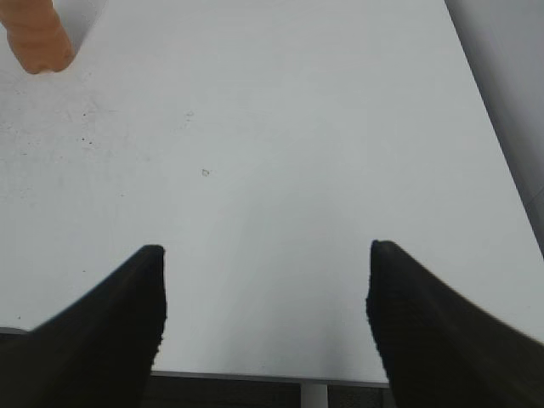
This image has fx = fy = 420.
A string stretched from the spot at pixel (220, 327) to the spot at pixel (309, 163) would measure 185 millimeters.
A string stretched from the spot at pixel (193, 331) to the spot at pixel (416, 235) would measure 214 millimeters.
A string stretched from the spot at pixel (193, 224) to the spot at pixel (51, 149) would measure 168 millimeters.
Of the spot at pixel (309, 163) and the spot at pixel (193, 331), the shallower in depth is the spot at pixel (193, 331).
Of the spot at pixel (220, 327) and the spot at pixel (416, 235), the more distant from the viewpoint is the spot at pixel (416, 235).
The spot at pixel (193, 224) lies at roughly 375 millimeters from the camera.
